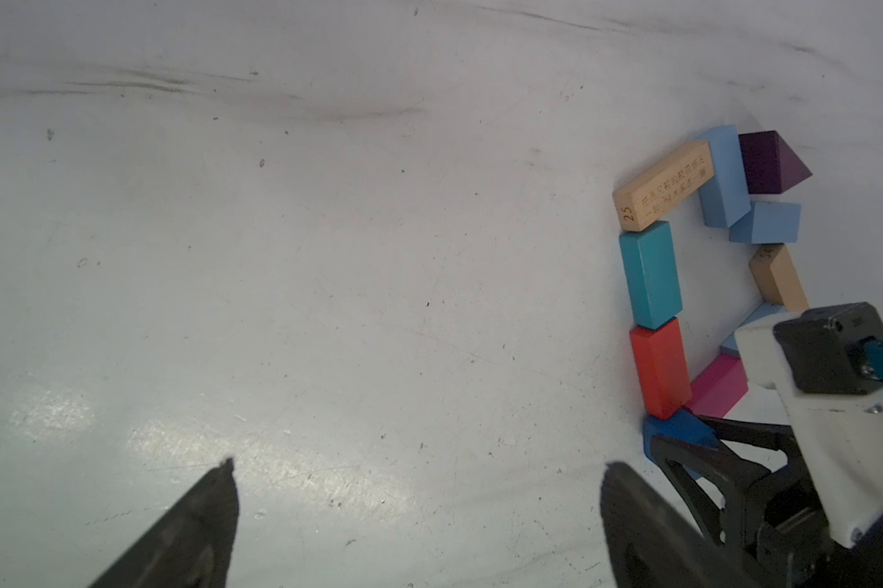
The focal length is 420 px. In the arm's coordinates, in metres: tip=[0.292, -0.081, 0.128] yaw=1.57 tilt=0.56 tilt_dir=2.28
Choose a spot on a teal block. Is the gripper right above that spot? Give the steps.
Teal block: pixel (649, 283)
Spot straight below the gripper: (295, 330)
Error right in the picture ≈ 0.217 m
Error up in the picture ≈ 0.005 m
Picture right, in the arm's axes = (cos(yaw), sin(yaw)) = (cos(1.57), sin(1.57)) = (0.001, 1.000)
Picture up, in the arm's axes = (-sin(yaw), cos(yaw)) = (-1.000, 0.001)
Move = error right × picture right + error up × picture up = 0.217 × (0.001, 1.000) + 0.005 × (-1.000, 0.001) = (-0.005, 0.217) m
New position = tip + move = (0.292, -0.081) + (-0.005, 0.217) = (0.287, 0.136) m
Length of the move = √((-0.005)² + 0.217²) = 0.217 m
Lined up (within 0.02 m)? 0.217 ≥ 0.02, so no
